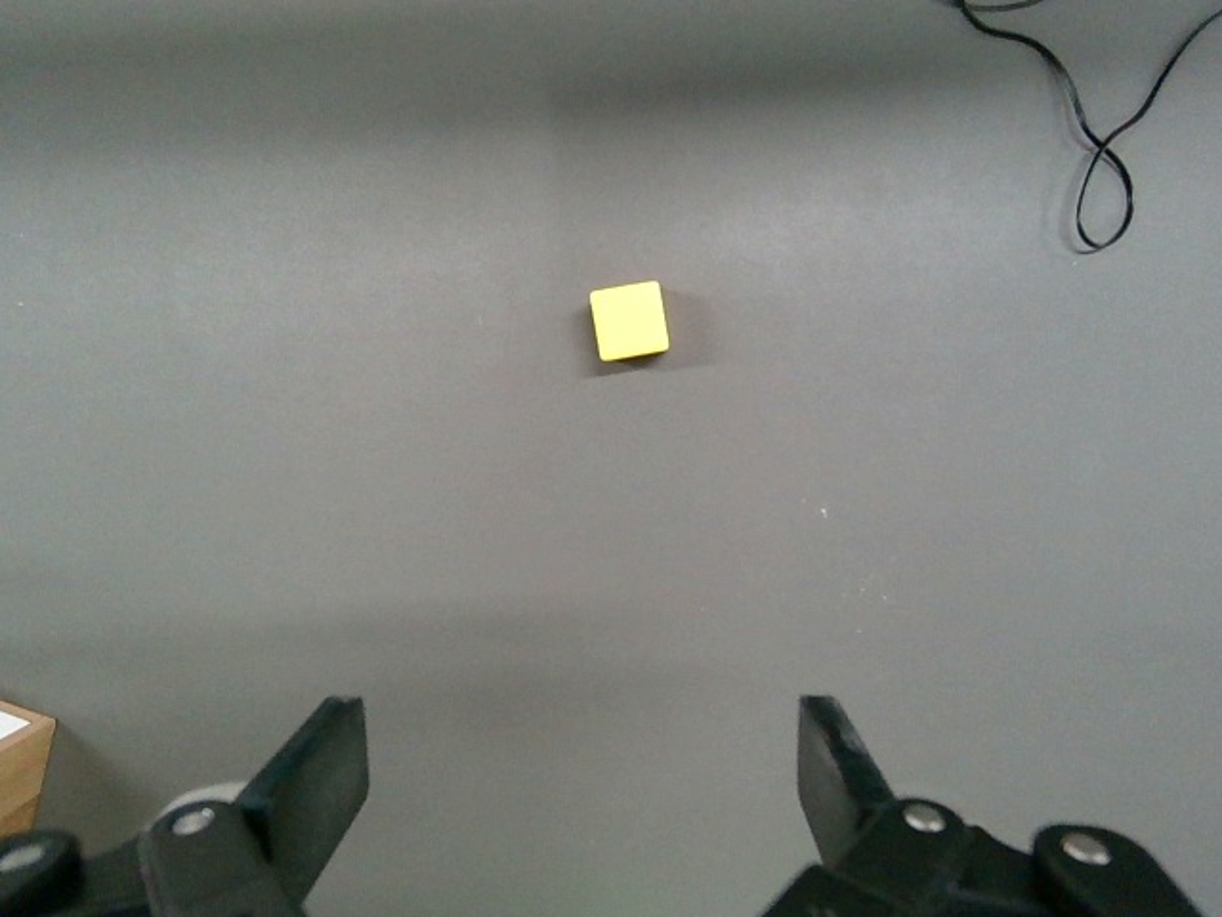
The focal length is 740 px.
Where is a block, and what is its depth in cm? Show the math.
Pixel: (631, 314)
Edges: (624, 287), (636, 357)
Span in the image = sqrt((636 - 624)^2 + (357 - 287)^2) = 71 px
Physical span ≈ 4.9 cm
Distance from the camera = focal length * physical span / span in the image = 740 * 4.9 / 71 = 51.1 cm
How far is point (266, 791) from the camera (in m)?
0.116
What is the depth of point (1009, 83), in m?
0.528
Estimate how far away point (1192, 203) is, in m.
0.529
